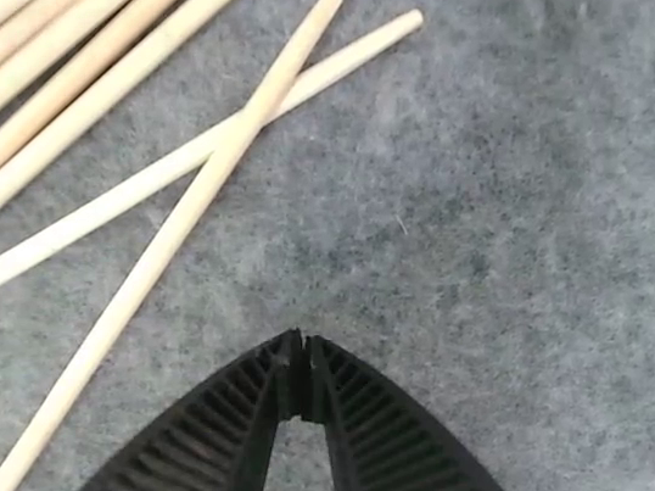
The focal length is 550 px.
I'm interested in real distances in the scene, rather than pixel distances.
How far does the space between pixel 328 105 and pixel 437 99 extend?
0.102 ft

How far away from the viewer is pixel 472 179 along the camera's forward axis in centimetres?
15.9

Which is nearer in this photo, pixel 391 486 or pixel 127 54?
pixel 391 486

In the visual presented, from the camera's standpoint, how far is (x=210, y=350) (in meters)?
0.151

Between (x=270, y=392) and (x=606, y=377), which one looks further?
(x=606, y=377)

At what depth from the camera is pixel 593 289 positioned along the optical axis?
16.5 centimetres

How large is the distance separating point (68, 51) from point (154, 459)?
10.5cm

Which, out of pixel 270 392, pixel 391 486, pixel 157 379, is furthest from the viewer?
pixel 157 379

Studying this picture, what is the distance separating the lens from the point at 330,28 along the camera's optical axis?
5.91 inches

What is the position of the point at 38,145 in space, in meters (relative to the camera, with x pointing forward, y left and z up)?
(0.138, 0.072, 0.025)

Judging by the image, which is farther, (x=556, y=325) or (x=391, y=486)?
(x=556, y=325)

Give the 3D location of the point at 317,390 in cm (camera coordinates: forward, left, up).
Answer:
(11.9, 0.2, -3.1)

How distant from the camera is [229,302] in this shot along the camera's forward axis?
0.151 meters

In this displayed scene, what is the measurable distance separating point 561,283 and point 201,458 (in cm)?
11.8

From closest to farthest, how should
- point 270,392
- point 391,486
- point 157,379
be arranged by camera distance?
1. point 391,486
2. point 270,392
3. point 157,379

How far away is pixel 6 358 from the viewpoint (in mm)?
141

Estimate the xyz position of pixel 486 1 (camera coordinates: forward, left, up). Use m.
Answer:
(0.156, -0.044, 0.067)

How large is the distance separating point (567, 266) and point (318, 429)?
0.284ft

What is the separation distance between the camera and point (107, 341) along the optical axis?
0.144 m

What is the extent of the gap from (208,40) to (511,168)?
9.1 centimetres

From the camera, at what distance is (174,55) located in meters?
0.145

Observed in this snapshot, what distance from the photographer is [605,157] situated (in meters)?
0.163
